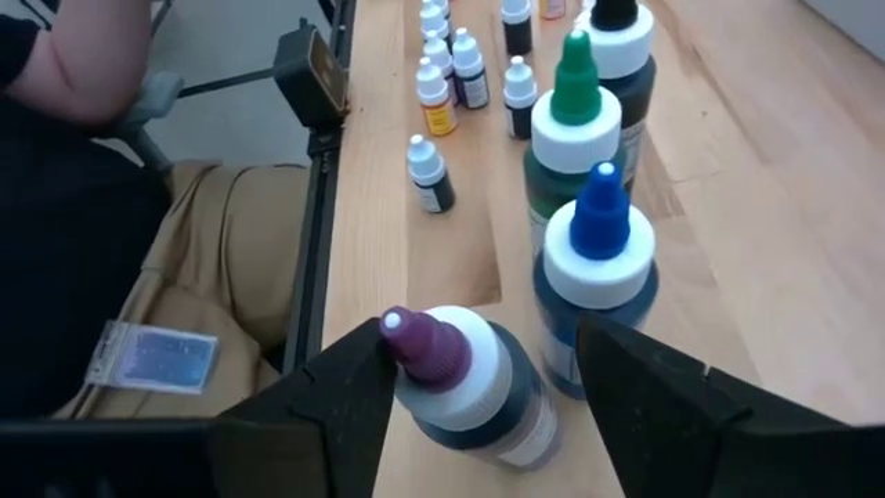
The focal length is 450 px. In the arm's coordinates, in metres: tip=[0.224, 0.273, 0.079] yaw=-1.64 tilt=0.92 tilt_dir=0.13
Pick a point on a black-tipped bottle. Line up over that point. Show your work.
Black-tipped bottle: pixel (618, 40)
Spot straight below the gripper: (489, 330)
Gap right in the picture ≈ 0.049 m
Gap up in the picture ≈ 0.101 m
Picture right, in the arm's axes = (cos(yaw), sin(yaw)) = (cos(-1.64), sin(-1.64)) = (-0.069, -0.998)
Picture up, in the arm's axes = (-sin(yaw), cos(yaw)) = (0.998, -0.069)
Move = gap right * picture right + gap up * picture up = 0.049 * (-0.069, -0.998) + 0.101 * (0.998, -0.069) = (0.097, -0.056) m
Target = tip + move = (0.224, 0.273) + (0.097, -0.056) = (0.321, 0.217) m
Length of the move = sqrt(0.097^2 + (-0.056)^2) = 0.112 m
Lined up to begin with (within 0.02 m)? 0.112 >= 0.02, so no
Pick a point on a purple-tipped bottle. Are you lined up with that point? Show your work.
Purple-tipped bottle: pixel (463, 381)
Spot straight below the gripper: (489, 330)
Gap right in the picture ≈ -0.006 m
Gap up in the picture ≈ -0.012 m
Picture right, in the arm's axes = (cos(yaw), sin(yaw)) = (cos(-1.64), sin(-1.64)) = (-0.069, -0.998)
Picture up, in the arm's axes = (-sin(yaw), cos(yaw)) = (0.998, -0.069)
Move = gap right * picture right + gap up * picture up = -0.006 * (-0.069, -0.998) + (-0.012) * (0.998, -0.069) = (-0.012, 0.007) m
Target = tip + move = (0.224, 0.273) + (-0.012, 0.007) = (0.212, 0.280) m
Length of the move = sqrt((-0.012)^2 + 0.007^2) = 0.014 m
Lined up (within 0.02 m)? 0.014 < 0.02, so yes
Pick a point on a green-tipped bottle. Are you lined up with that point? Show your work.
Green-tipped bottle: pixel (574, 132)
Spot straight below the gripper: (489, 330)
Gap right in the picture ≈ 0.029 m
Gap up in the picture ≈ 0.059 m
Picture right, in the arm's axes = (cos(yaw), sin(yaw)) = (cos(-1.64), sin(-1.64)) = (-0.069, -0.998)
Picture up, in the arm's axes = (-sin(yaw), cos(yaw)) = (0.998, -0.069)
Move = gap right * picture right + gap up * picture up = 0.029 * (-0.069, -0.998) + 0.059 * (0.998, -0.069) = (0.057, -0.033) m
Target = tip + move = (0.224, 0.273) + (0.057, -0.033) = (0.281, 0.240) m
Length of the move = sqrt(0.057^2 + (-0.033)^2) = 0.066 m
Lined up (within 0.02 m)? 0.066 >= 0.02, so no
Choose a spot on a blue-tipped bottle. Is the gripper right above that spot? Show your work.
Blue-tipped bottle: pixel (595, 299)
Spot straight below the gripper: (489, 330)
Gap right in the picture ≈ 0.027 m
Gap up in the picture ≈ 0.012 m
Picture right, in the arm's axes = (cos(yaw), sin(yaw)) = (cos(-1.64), sin(-1.64)) = (-0.069, -0.998)
Picture up, in the arm's axes = (-sin(yaw), cos(yaw)) = (0.998, -0.069)
Move = gap right * picture right + gap up * picture up = 0.027 * (-0.069, -0.998) + 0.012 * (0.998, -0.069) = (0.010, -0.028) m
Target = tip + move = (0.224, 0.273) + (0.010, -0.028) = (0.234, 0.245) m
Length of the move = sqrt(0.010^2 + (-0.028)^2) = 0.030 m
Lined up (within 0.02 m)? 0.030 >= 0.02, so no
